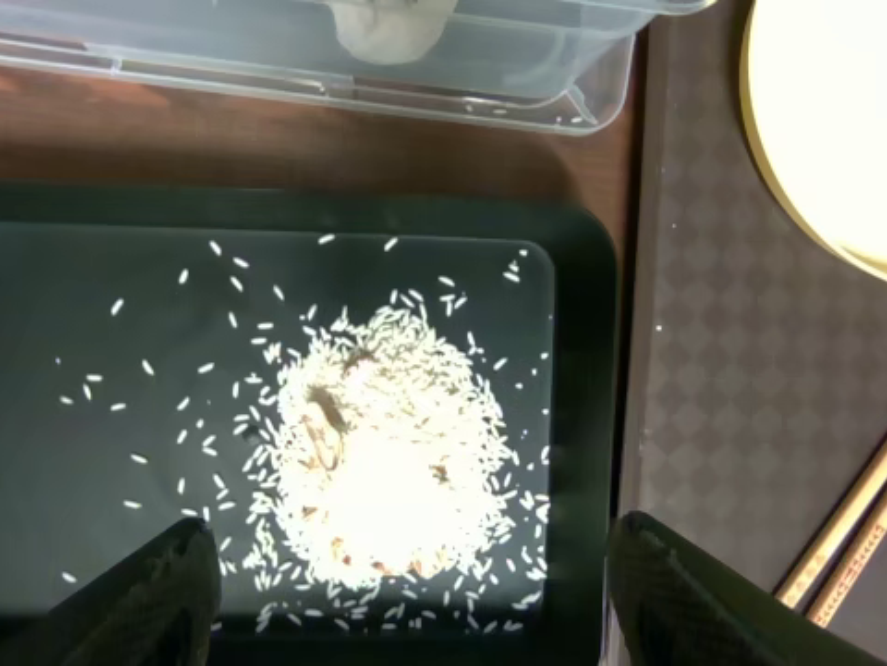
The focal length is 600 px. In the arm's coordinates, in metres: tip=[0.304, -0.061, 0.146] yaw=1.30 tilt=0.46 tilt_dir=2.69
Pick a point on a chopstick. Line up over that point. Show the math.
Chopstick: pixel (819, 554)
Going straight down, the gripper lands at: (371, 416)
Offset right in the picture ≈ 0.197 m
Offset up in the picture ≈ -0.059 m
Picture right, in the arm's axes = (cos(yaw), sin(yaw)) = (cos(1.30), sin(1.30)) = (0.267, 0.964)
Picture up, in the arm's axes = (-sin(yaw), cos(yaw)) = (-0.964, 0.267)
Move = offset right × picture right + offset up × picture up = 0.197 × (0.267, 0.964) + (-0.059) × (-0.964, 0.267) = (0.109, 0.174) m
New position = tip + move = (0.304, -0.061) + (0.109, 0.174) = (0.413, 0.113) m
Length of the move = √(0.109² + 0.174²) = 0.205 m
Lined up before the move (within 0.02 m)? 0.205 ≥ 0.02, so no
